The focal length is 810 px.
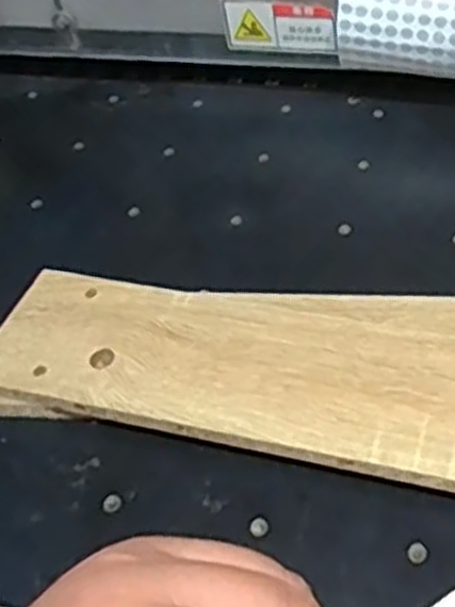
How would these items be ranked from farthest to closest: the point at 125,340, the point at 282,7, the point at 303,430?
1. the point at 282,7
2. the point at 125,340
3. the point at 303,430

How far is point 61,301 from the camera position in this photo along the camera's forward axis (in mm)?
558

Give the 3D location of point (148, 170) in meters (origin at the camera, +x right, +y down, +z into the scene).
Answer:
(-0.065, -0.111, 0.685)

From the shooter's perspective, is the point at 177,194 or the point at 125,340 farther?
the point at 177,194

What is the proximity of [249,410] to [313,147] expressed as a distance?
275 mm

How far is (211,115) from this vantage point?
731mm

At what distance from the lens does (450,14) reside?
594 millimetres

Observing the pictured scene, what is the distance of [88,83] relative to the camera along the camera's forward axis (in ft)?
2.584

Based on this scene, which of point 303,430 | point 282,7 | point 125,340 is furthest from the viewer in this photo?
point 282,7

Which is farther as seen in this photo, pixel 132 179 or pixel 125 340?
pixel 132 179

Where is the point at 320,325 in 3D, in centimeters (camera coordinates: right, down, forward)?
(5.7, 1.3, 50.2)

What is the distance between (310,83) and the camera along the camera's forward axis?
71.7 cm

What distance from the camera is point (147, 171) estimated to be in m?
0.684

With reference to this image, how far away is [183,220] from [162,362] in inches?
6.47

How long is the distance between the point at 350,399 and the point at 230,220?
0.207m

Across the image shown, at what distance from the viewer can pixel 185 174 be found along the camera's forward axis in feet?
2.223

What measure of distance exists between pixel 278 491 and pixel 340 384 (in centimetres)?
6.6

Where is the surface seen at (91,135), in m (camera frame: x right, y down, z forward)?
(-0.121, -0.152, 0.741)

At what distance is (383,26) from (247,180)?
0.166 meters

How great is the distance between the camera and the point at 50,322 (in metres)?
0.549

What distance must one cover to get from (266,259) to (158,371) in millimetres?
133

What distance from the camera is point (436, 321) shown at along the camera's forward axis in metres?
0.495
